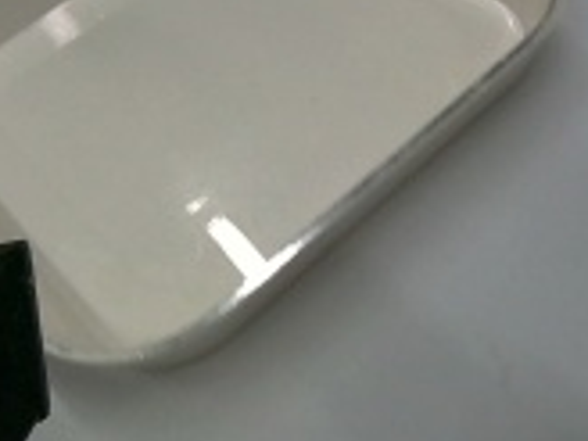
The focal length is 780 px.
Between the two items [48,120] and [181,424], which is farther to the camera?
[48,120]

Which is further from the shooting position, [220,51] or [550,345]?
[220,51]

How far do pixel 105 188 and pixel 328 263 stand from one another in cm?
6.3

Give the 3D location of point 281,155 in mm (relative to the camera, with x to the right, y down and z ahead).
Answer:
(-3, -16, 189)

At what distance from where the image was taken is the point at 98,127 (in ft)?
0.697

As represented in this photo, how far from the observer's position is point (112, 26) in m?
0.239

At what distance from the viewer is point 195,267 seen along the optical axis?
176mm

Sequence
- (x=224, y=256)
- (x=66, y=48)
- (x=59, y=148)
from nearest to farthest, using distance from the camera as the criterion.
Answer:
(x=224, y=256) < (x=59, y=148) < (x=66, y=48)

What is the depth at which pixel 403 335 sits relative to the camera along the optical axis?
0.513 feet

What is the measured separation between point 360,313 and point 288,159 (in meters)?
0.046

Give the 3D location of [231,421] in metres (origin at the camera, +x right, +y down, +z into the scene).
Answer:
(-0.012, 0.039, 0.154)

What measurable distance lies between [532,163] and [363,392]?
0.216 feet

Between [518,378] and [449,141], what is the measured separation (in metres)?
0.060

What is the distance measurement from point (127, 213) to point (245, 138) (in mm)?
34

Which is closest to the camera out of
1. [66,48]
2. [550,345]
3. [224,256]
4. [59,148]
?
[550,345]

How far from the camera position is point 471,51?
0.195 meters

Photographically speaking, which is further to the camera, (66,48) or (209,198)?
(66,48)

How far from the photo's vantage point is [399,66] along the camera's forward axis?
198 mm

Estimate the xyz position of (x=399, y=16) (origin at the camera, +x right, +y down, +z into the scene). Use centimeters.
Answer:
(2.9, -5.6, 21.1)

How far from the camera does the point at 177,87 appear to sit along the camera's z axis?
0.214 metres

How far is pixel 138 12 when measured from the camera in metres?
0.240

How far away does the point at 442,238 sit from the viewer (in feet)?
0.550

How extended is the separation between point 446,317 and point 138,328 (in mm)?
66
